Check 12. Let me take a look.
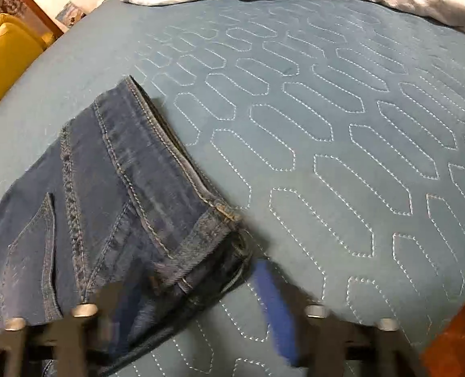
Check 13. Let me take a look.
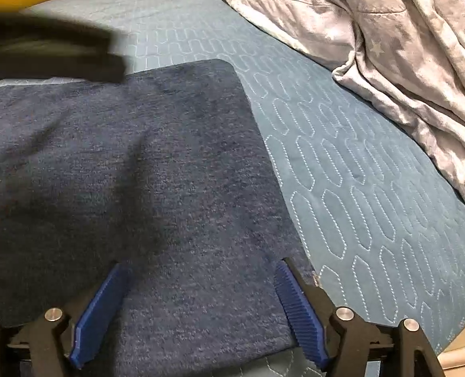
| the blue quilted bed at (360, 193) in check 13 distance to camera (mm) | 222 |
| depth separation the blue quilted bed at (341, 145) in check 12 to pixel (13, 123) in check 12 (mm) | 321 |
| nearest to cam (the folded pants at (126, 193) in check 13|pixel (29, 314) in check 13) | pixel (29, 314) in check 13 |
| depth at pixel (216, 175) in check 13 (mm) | 149 |
